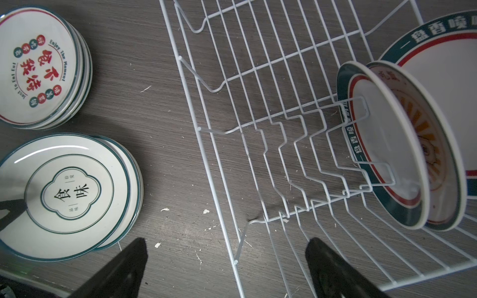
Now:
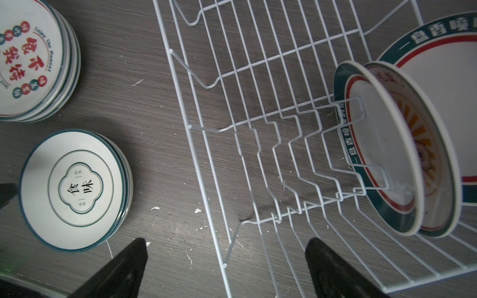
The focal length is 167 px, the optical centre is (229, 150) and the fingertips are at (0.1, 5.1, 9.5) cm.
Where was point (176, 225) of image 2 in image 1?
[185, 225]
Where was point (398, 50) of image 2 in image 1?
[399, 49]
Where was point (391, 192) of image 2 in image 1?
[397, 187]
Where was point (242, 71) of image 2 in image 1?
[247, 75]
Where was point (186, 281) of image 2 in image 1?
[196, 281]
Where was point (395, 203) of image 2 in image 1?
[401, 198]
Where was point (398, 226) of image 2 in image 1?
[405, 220]
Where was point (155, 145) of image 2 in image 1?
[164, 148]
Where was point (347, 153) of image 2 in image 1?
[353, 151]
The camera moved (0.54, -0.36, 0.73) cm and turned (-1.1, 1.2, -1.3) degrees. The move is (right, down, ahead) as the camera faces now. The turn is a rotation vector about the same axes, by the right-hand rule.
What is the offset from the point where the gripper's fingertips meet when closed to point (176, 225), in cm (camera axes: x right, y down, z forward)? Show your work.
Same point in image 1: (185, 225)
Lens distortion: small
With the camera's turn undone = (185, 225) rotated by (1.1, -1.2, 1.3) degrees = (180, 221)
Shift in x = 180 - 176 = 4 px, too small to triangulate
Depth by eye ≈ 29.7 cm
Right of the camera ≈ -9.5 cm
Down from the camera ≈ 12.4 cm
Offset = (right, down, depth) - fingertips = (-9.5, 12.4, 29.7) - (0.1, 5.1, 9.5) = (-9.6, 7.3, 20.2) cm
Is that point where the fingertips would close? no
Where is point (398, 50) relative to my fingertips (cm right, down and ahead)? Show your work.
Same point in image 1: (399, 49)
Lens distortion: small
With the camera's turn undone = (399, 49) rotated by (1.1, -1.2, 1.3) degrees = (396, 51)
Shift in x = 396 - 398 = -2 px, too small to triangulate
Depth by eye ≈ 17.7 cm
Right of the camera ≈ 17.9 cm
Down from the camera ≈ -10.0 cm
Offset = (right, down, depth) - fingertips = (17.9, -10.0, 17.7) - (0.1, 5.1, 9.5) = (17.8, -15.1, 8.2) cm
Is that point where the fingertips would close? no
